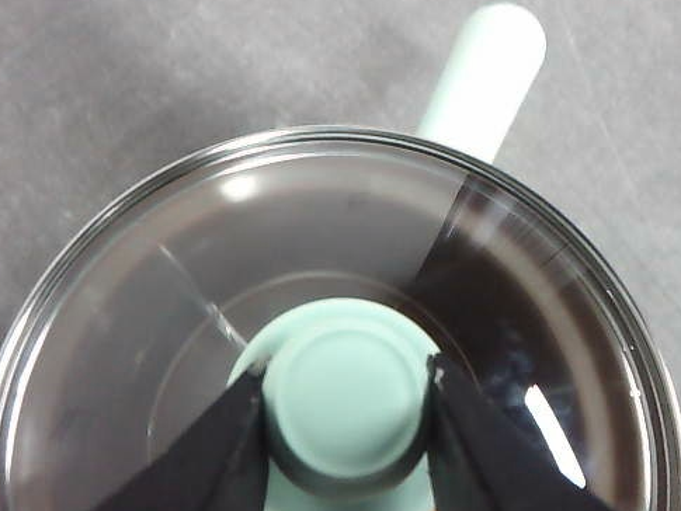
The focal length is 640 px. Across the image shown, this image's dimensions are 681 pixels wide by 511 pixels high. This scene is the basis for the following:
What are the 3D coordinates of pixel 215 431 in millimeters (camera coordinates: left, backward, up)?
(18, -95, -26)

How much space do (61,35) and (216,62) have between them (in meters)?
0.09

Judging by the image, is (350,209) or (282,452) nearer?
(282,452)

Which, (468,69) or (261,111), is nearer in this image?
(468,69)

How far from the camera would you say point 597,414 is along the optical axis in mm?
156

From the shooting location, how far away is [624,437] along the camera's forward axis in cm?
15.3

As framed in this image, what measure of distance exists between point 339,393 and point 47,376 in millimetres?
81

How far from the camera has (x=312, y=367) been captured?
106 millimetres

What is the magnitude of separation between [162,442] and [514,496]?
11.5 cm

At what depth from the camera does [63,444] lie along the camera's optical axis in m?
0.15

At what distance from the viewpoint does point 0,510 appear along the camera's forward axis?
141 millimetres

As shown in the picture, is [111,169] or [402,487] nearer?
[402,487]

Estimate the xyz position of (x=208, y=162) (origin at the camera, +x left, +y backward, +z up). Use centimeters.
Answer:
(3.3, -16.1, 2.4)

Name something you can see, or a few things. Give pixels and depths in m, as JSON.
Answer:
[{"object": "lid", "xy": [142, 340], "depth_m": 0.164}]

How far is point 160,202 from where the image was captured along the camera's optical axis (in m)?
0.16

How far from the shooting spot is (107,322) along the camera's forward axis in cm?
15.8

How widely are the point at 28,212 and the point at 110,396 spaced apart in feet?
0.65

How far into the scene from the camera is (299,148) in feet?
0.54
